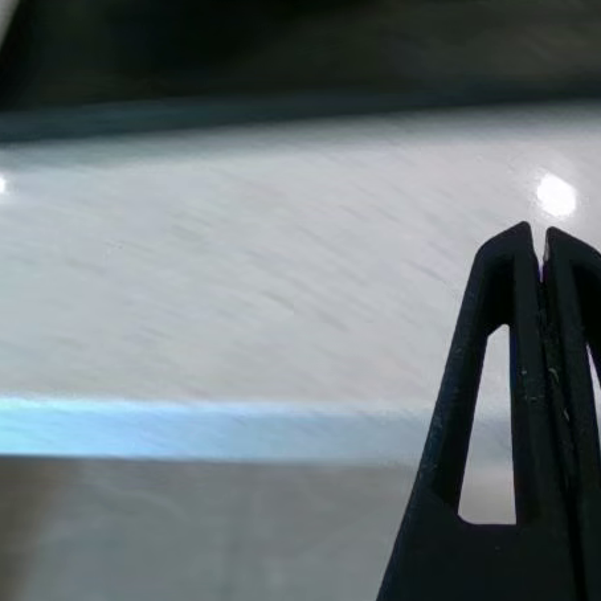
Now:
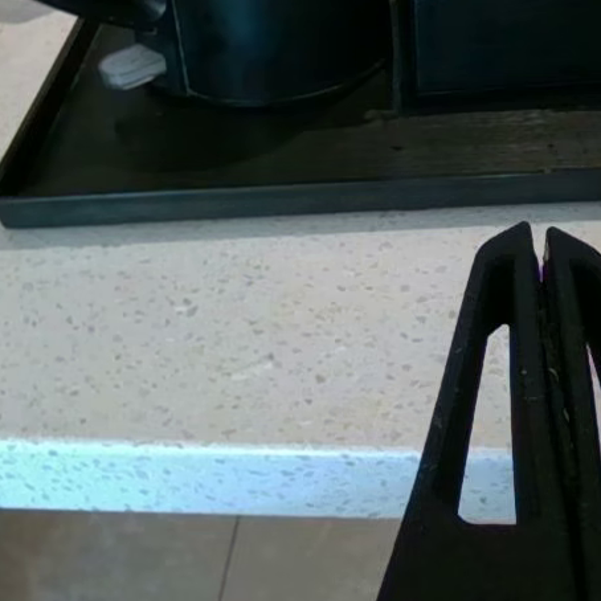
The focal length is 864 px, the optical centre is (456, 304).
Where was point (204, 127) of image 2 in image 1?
[197, 18]
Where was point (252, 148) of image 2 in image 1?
[251, 43]
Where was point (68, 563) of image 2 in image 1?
hidden
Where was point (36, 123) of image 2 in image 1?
[11, 21]
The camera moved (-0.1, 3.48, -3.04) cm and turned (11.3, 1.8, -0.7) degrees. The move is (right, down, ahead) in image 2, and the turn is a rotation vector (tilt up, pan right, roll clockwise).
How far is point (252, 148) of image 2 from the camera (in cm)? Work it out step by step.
Match in image 1: (251, 43)
Lens distortion: small
Without the rotation = (251, 43) rotated by (-11.3, -1.8, 0.7) degrees = (233, 217)
Shift in y = 217 - 148 = 69 px
Pixels from centre = 217 - 304 = -87 px
Depth = (focal length · move down - pixels from centre · move ahead) / shift = (864 · 3.48 - (-87) · (-3.04)) / 69 = (3006.72 - 264.48) / 69 = 2742.24 / 69 = 39.7 cm
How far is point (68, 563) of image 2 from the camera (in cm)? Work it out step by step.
Match in image 1: hidden, so can't triangulate
Depth ≈ 127.3 cm
